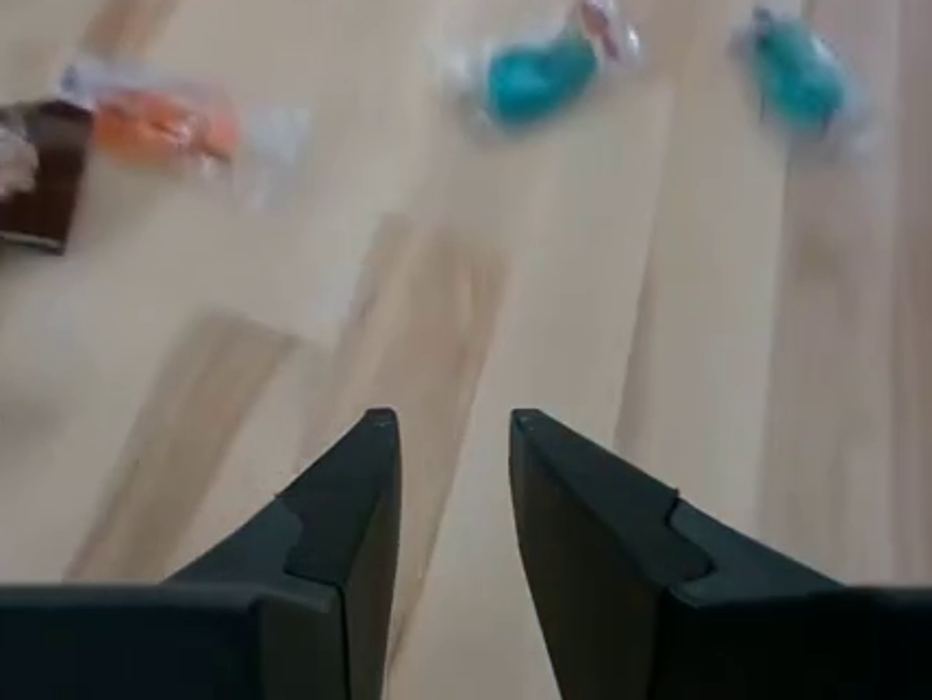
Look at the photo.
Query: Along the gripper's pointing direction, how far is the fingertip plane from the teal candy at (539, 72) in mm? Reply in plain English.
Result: I'd say 156 mm.
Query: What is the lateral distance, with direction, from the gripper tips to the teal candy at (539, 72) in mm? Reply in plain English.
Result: Approximately 39 mm to the right.
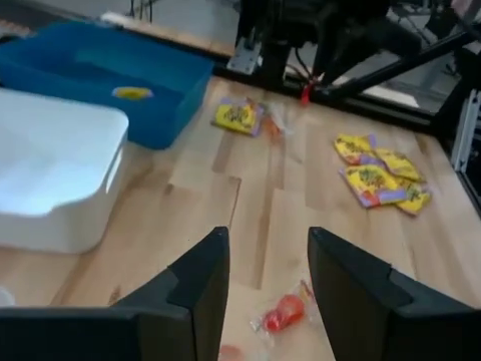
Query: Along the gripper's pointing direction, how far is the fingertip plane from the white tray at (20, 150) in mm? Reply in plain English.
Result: I'd say 262 mm.
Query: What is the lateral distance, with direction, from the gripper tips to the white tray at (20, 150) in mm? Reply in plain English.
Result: Approximately 263 mm to the left.
